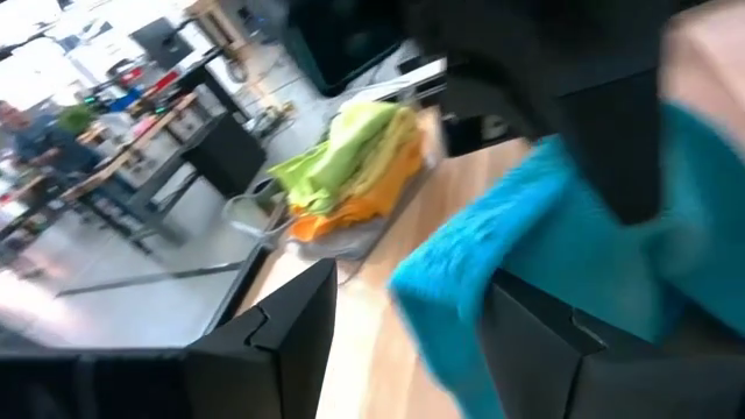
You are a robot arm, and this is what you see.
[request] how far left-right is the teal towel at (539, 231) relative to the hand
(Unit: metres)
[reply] 0.034m right to line up with the teal towel at (539, 231).
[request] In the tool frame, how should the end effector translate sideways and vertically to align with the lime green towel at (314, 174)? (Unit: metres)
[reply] To center the lime green towel at (314, 174) on the tool axis, the gripper moves 0.076m left and 0.043m down.
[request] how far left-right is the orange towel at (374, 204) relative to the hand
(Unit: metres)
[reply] 0.012m left to line up with the orange towel at (374, 204).
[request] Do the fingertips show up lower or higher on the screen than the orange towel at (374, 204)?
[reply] The fingertips are lower in the picture.
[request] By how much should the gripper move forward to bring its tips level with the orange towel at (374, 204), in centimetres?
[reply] 31.5cm more.
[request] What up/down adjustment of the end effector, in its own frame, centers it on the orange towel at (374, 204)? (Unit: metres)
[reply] The up/down move of the end effector in its own frame that lines it up with the orange towel at (374, 204) is 0.083m down.
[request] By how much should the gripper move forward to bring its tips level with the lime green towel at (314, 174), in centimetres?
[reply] 29.9cm more.
